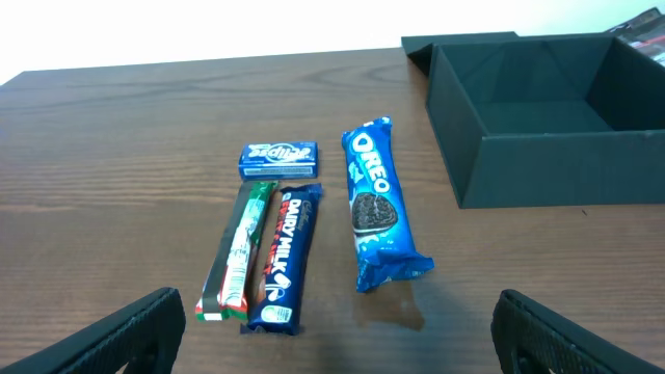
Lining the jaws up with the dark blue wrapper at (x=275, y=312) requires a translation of two inches left and four inches down.
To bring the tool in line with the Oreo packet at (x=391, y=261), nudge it right.
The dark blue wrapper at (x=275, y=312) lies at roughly nine inches from the camera.
